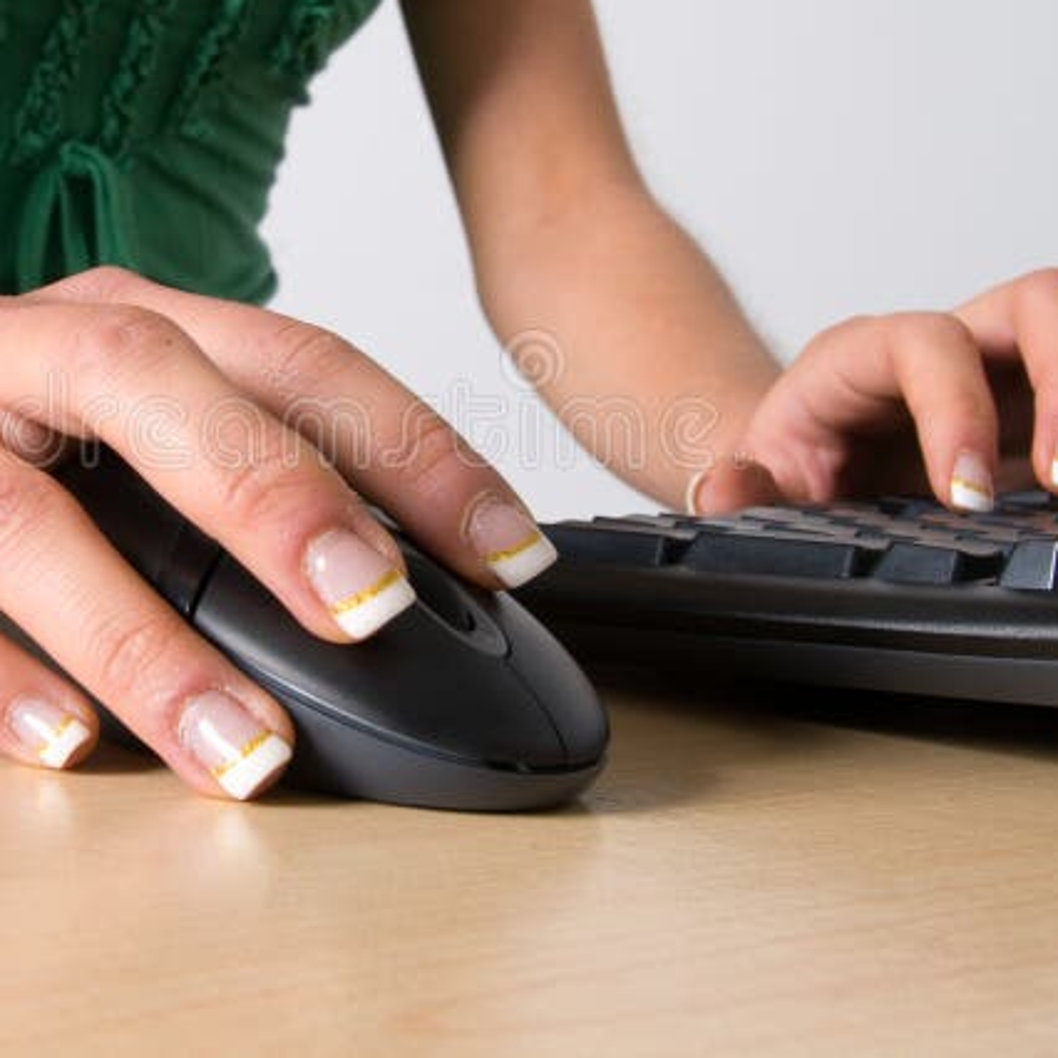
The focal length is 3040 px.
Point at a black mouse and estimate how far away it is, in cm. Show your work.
Pixel: (388, 686)
Opposite edges: (55, 473), (597, 776)
Size in pixels = √((597 − 55)² + (776 − 473)²) = 621 px
True size ≈ 10.3 cm
Distance from the camera = focal length × true size ÷ size in pixels = 3040 × 10.3 ÷ 621 = 50.4 cm
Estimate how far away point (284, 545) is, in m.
0.51
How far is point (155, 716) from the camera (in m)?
0.51
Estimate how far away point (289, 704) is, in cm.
50.5
